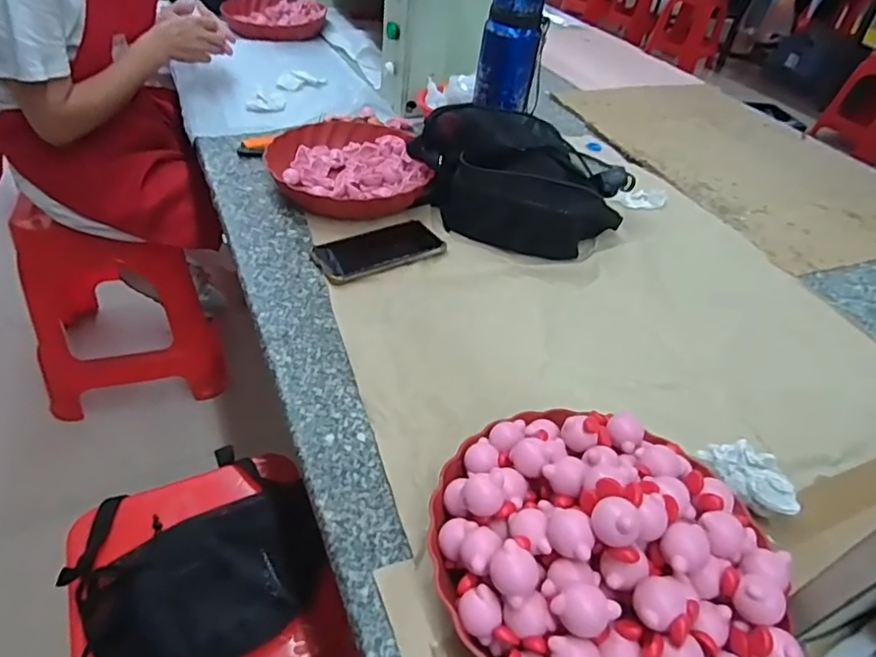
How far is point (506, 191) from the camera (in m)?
0.707
